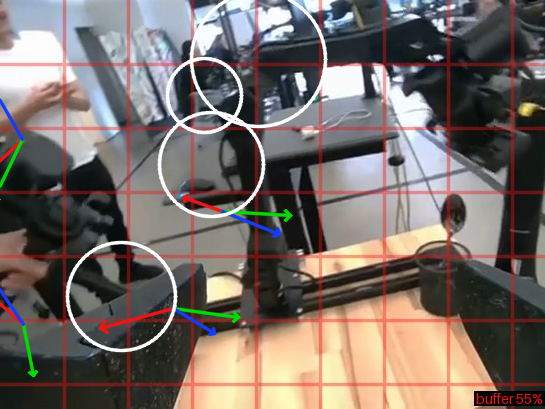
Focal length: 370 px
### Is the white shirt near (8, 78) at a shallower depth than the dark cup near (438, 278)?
No.

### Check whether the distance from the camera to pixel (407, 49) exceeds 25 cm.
Yes.

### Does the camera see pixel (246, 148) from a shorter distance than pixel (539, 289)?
No.

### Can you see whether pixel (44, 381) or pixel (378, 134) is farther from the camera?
pixel (378, 134)

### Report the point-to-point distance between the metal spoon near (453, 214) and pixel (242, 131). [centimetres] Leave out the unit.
37.5

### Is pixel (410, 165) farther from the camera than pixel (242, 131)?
Yes.

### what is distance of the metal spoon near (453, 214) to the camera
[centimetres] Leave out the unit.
60.1

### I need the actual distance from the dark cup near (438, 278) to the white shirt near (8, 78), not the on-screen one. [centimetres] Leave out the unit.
176.5

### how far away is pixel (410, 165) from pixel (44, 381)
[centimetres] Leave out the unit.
337.8

